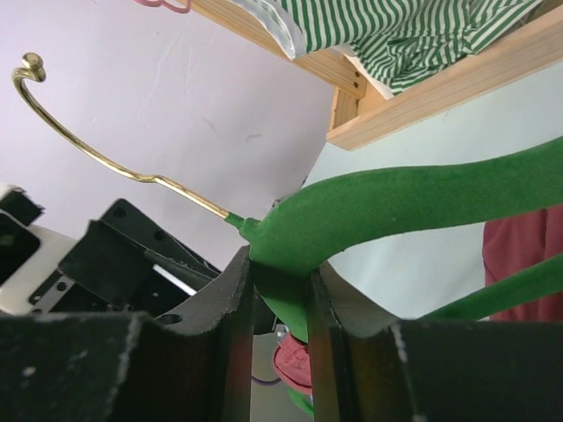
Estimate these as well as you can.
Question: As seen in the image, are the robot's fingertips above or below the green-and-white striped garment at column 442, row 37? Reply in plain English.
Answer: In the image, the robot's fingertips are below the green-and-white striped garment at column 442, row 37.

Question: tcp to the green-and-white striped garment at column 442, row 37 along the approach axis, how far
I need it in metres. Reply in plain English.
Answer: To be level with the green-and-white striped garment at column 442, row 37, the gripper must still advance 0.311 meters.

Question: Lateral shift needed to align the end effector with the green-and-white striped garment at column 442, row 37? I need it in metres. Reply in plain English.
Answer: Relative to the jaws, the side-to-side position of the green-and-white striped garment at column 442, row 37 is 0.177 meters right.

